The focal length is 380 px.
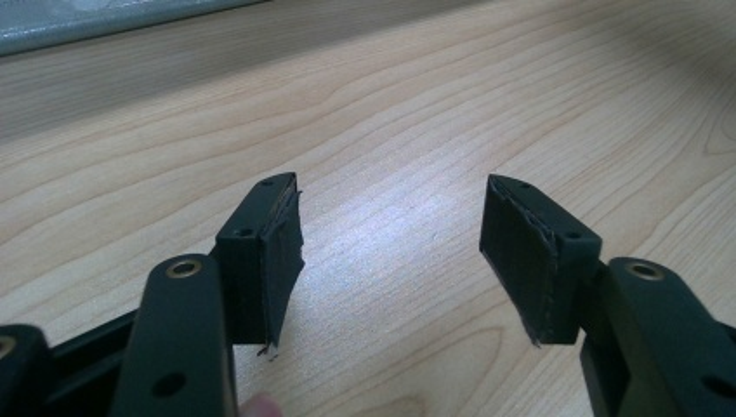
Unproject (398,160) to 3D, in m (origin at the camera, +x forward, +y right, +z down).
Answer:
(0.168, 0.013, -0.021)

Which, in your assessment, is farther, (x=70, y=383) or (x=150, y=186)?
(x=150, y=186)

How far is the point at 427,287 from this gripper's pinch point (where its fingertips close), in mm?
42

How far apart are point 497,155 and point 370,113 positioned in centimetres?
6.4

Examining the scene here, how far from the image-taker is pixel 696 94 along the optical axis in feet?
0.800

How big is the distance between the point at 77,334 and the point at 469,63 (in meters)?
0.213

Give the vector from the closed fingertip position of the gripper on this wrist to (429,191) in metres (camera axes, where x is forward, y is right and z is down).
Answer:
(0.051, 0.017, -0.009)

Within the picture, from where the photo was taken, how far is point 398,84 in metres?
0.192

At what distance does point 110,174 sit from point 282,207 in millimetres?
89

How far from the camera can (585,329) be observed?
0.076m

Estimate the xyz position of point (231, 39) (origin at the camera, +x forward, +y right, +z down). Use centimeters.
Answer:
(18.5, -6.7, -8.4)

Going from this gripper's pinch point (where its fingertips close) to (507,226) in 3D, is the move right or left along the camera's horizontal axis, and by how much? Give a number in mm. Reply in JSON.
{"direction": "right", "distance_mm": 25}

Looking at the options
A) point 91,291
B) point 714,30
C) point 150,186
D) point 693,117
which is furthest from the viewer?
point 714,30

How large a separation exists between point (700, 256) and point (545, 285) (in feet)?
0.495

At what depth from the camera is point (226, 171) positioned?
148 mm

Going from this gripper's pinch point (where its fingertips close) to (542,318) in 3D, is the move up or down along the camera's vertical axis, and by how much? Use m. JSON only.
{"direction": "down", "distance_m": 0.022}

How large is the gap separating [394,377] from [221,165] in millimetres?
102

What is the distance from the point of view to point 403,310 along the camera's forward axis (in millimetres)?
134

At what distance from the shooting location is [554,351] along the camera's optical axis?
13.7 centimetres

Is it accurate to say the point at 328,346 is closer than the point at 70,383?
No

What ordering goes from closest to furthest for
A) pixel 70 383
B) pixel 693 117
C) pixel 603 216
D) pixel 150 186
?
1. pixel 70 383
2. pixel 150 186
3. pixel 603 216
4. pixel 693 117

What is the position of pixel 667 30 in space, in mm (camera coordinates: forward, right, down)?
(281, 225, -134)

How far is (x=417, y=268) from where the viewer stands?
5.64 inches

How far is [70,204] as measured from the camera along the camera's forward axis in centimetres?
12.9

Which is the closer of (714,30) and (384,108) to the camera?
(384,108)

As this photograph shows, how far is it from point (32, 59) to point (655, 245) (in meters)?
0.283

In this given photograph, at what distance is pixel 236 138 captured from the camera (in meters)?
0.157
